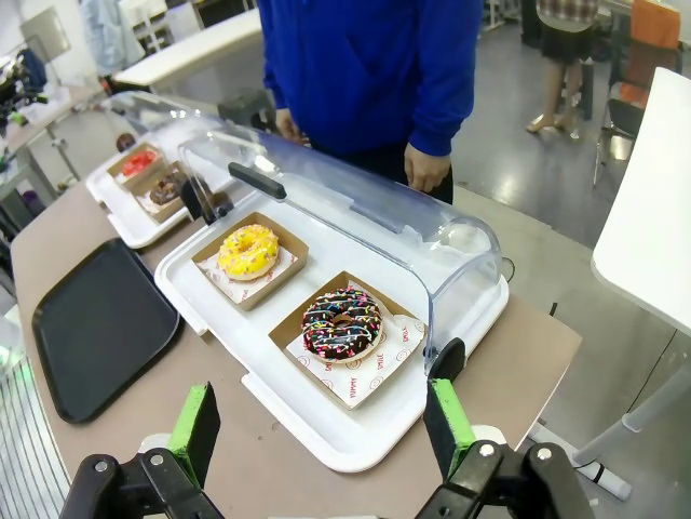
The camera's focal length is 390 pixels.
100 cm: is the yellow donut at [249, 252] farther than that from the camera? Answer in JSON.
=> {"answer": false}
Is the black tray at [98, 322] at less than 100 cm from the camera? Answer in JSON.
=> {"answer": true}
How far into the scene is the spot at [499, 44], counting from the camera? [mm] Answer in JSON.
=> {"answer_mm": 3471}
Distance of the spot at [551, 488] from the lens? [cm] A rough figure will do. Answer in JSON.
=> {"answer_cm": 7}
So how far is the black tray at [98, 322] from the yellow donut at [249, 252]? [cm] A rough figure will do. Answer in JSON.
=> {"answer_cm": 30}
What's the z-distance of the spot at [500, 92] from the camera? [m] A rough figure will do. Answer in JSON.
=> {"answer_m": 2.73}
